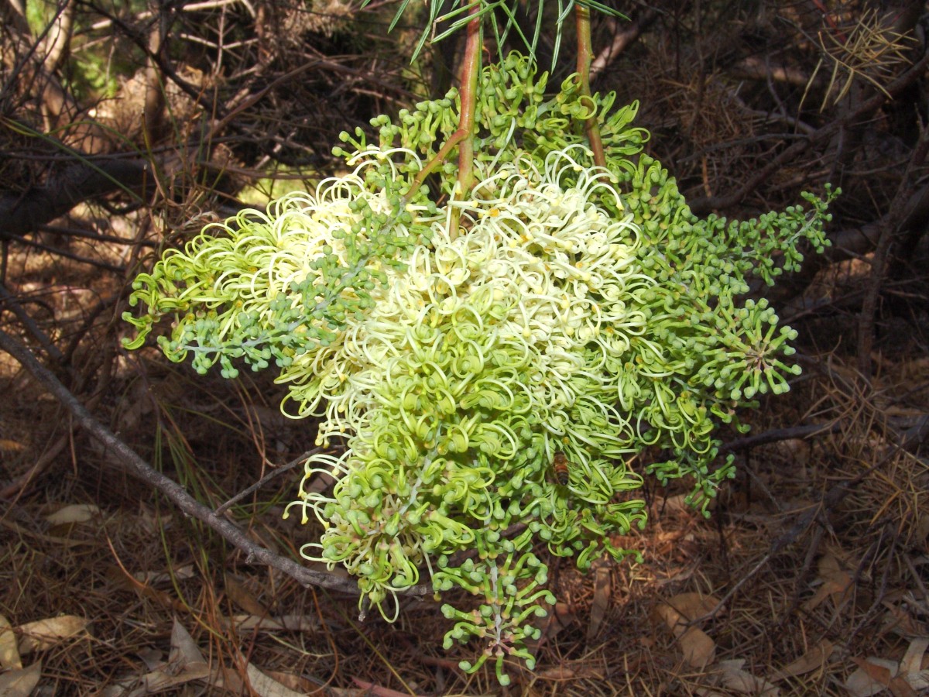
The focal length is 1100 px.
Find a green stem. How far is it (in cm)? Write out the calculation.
Location: (469, 101)
Endpoints: (464, 194), (474, 3)
Apparent size = √((474 − 464)² + (194 − 3)²) = 191 px
True size ≈ 7.9 cm
Depth = focal length × true size / apparent size = 1100 × 7.9 / 191 = 45.5 cm
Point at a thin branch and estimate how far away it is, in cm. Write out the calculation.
Location: (266, 479)
Endpoints: (215, 512), (321, 448)
Apparent size = √((321 − 215)² + (512 − 448)²) = 124 px
True size ≈ 5.8 cm
Depth = focal length × true size / apparent size = 1100 × 5.8 / 124 = 51.5 cm
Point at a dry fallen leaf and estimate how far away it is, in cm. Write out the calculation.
Location: (599, 601)
Endpoints: (591, 640), (605, 566)
Apparent size = √((605 − 591)² + (640 − 566)²) = 75 px
True size ≈ 5.0 cm
Depth = focal length × true size / apparent size = 1100 × 5.0 / 75 = 73.3 cm
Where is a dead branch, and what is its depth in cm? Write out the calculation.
Location: (622, 41)
Endpoints: (590, 73), (655, 9)
Apparent size = √((655 − 590)² + (73 − 9)²) = 91 px
True size ≈ 7.0 cm
Depth = focal length × true size / apparent size = 1100 × 7.0 / 91 = 84.6 cm
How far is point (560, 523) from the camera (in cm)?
46.3
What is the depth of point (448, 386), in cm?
41.7
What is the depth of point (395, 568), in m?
0.419
